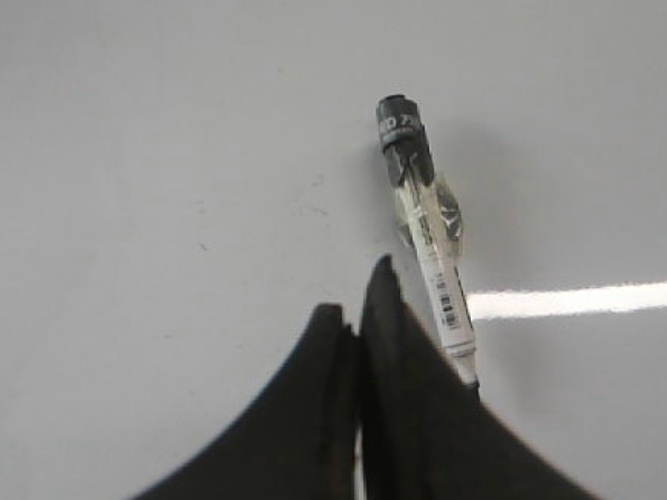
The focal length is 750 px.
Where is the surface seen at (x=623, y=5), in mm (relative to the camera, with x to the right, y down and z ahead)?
(141, -118, 353)

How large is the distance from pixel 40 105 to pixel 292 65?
126mm

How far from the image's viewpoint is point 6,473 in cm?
35.6

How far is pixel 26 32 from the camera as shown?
1.255 feet

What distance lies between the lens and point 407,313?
116 mm

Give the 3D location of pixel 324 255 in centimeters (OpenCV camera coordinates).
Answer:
(-0.4, 0.2, 35.3)

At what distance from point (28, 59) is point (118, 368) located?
162mm

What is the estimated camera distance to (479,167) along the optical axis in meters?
0.35

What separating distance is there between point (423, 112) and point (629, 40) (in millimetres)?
104

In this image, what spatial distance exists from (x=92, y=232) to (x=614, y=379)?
248 millimetres

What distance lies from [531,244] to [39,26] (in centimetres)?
26.7

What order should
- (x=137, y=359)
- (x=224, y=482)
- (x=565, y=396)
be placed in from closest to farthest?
1. (x=224, y=482)
2. (x=565, y=396)
3. (x=137, y=359)

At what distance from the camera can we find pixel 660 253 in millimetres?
336

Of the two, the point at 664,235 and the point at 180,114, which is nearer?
the point at 664,235

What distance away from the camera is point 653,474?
0.33 metres

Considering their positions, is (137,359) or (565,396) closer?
(565,396)

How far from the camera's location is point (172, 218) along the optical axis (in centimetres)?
36.3

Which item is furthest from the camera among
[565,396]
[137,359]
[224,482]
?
[137,359]

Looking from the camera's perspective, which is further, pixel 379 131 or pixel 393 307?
pixel 379 131

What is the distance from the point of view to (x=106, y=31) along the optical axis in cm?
37.9

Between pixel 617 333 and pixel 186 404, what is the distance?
19.5cm

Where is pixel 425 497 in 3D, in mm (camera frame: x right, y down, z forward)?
(9, 23, 72)

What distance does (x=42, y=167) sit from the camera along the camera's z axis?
37.2cm
